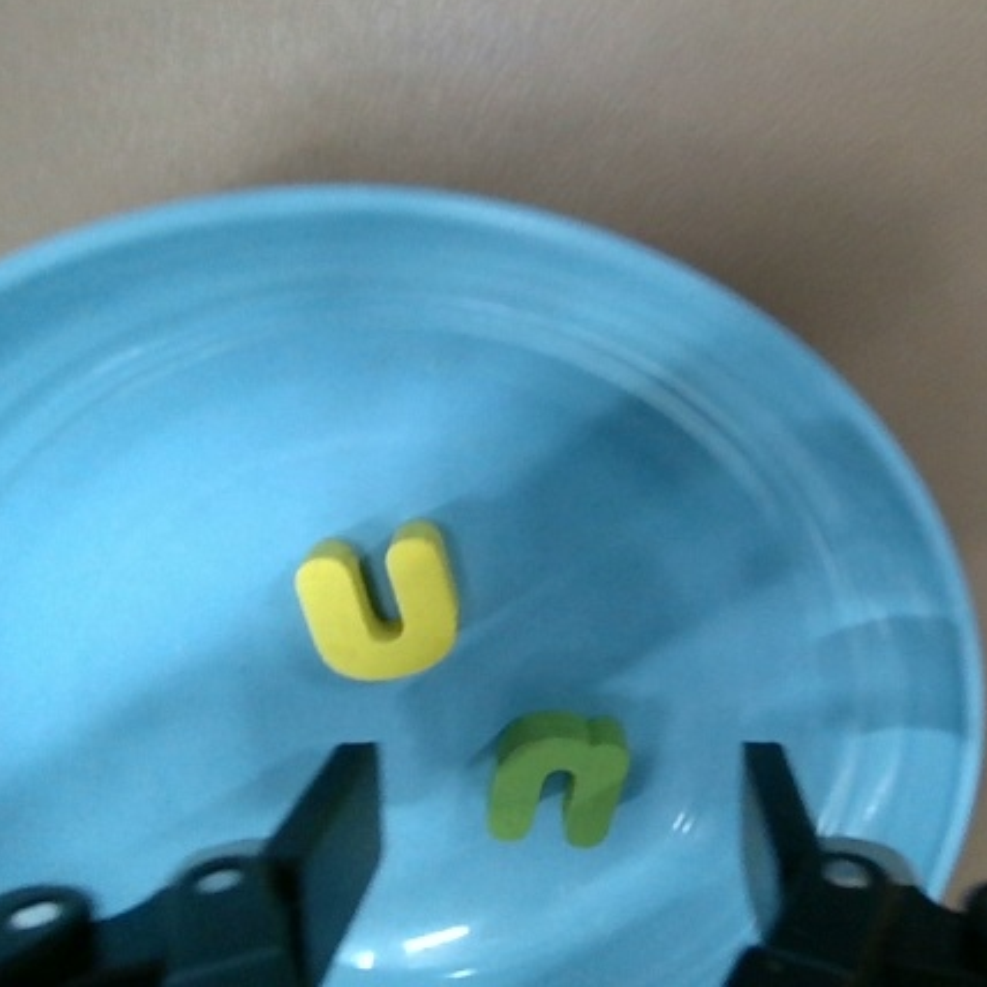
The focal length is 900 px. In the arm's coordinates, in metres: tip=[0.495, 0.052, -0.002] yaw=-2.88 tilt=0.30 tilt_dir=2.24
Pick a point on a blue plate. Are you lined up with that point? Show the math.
Blue plate: at (125, 423)
Where the gripper would land: (559, 781)
Offset right in the picture ≈ -0.063 m
Offset up in the picture ≈ 0.073 m
Picture right, in the arm's axes = (cos(yaw), sin(yaw)) = (cos(-2.88), sin(-2.88)) = (-0.966, -0.259)
Picture up, in the arm's axes = (-sin(yaw), cos(yaw)) = (0.259, -0.966)
Move = offset right · picture right + offset up · picture up = -0.063 · (-0.966, -0.259) + 0.073 · (0.259, -0.966) = (0.080, -0.054) m
New position = tip + move = (0.495, 0.052) + (0.080, -0.054) = (0.575, -0.002) m
Length of the move = √(0.080² + (-0.054)²) = 0.097 m
Lined up (within 0.02 m)? 0.097 ≥ 0.02, so no
